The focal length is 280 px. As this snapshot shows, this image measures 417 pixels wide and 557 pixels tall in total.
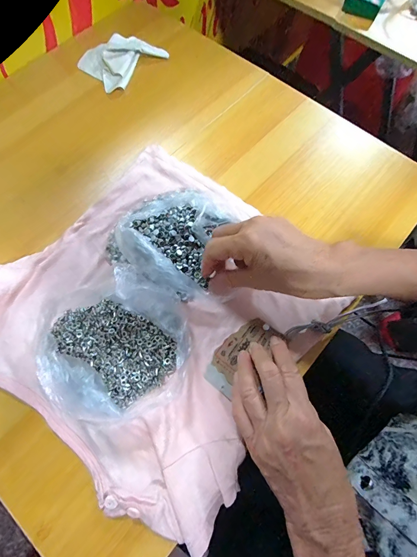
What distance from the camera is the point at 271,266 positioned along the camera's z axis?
0.806ft

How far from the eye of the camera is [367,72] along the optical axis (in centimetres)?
86.4

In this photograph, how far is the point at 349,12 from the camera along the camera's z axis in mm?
481

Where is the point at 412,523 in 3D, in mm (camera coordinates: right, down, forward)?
(156, 188, 218)

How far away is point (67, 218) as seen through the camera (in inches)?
17.72

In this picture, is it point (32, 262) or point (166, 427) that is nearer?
point (166, 427)

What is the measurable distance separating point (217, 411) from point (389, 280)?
7.77 inches

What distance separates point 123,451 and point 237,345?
14.6 cm

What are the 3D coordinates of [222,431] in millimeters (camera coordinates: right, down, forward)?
(13, 147, 273)

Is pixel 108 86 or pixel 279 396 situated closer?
pixel 279 396

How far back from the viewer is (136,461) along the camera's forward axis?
26.2 cm

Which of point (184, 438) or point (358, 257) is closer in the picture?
point (358, 257)

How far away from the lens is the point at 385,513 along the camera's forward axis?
0.233m

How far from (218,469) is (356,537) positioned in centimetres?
11.4

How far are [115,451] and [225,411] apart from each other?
0.109m

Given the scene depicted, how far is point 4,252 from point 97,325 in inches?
7.62

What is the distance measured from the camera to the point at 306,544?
208 mm

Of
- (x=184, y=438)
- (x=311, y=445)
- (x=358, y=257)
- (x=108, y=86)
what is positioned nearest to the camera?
(x=311, y=445)

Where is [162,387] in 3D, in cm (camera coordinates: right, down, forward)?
(-4.6, 11.0, 28.5)

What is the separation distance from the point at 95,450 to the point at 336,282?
0.881ft

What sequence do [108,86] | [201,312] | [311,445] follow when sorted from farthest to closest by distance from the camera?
1. [108,86]
2. [201,312]
3. [311,445]

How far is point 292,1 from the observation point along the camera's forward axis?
0.509 metres

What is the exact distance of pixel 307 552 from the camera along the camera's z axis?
0.676 feet
